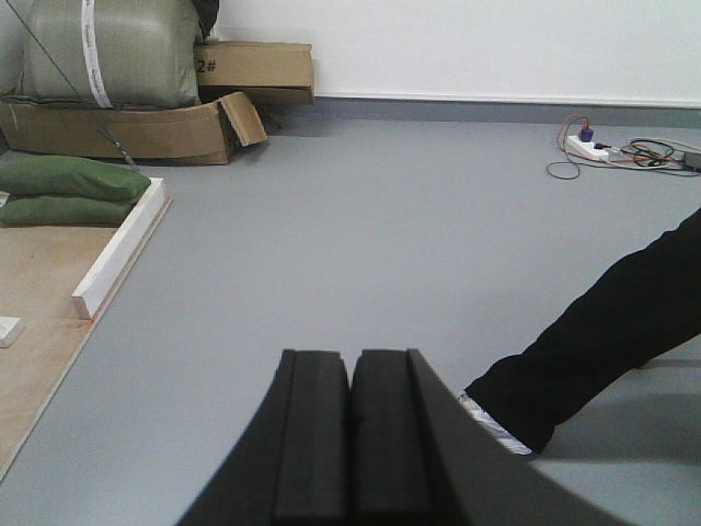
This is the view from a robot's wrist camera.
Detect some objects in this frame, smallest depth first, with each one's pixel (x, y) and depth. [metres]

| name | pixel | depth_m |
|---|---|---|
| white wooden block | [108, 269] | 1.534 |
| wooden board | [41, 267] | 1.617 |
| green sandbag | [39, 174] | 1.743 |
| green sandbag | [36, 209] | 1.769 |
| cardboard box | [206, 134] | 2.143 |
| cardboard box | [267, 72] | 2.285 |
| black power adapter | [692, 161] | 2.304 |
| white power strip | [574, 145] | 2.419 |

